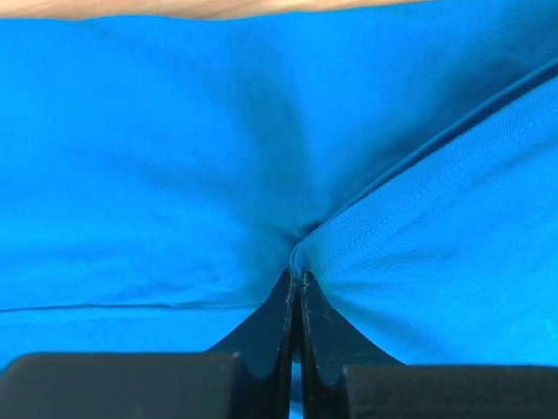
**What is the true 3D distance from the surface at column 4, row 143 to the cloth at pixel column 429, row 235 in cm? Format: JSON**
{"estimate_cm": 15.2}

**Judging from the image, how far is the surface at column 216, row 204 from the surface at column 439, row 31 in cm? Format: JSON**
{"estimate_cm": 9.1}

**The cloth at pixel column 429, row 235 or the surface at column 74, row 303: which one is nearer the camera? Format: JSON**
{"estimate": "cloth at pixel column 429, row 235"}

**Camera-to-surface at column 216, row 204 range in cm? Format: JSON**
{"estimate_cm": 14.5}

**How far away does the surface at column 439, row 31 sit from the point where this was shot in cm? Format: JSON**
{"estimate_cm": 12.2}

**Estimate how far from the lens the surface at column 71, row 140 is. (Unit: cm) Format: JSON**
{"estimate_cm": 14.4}

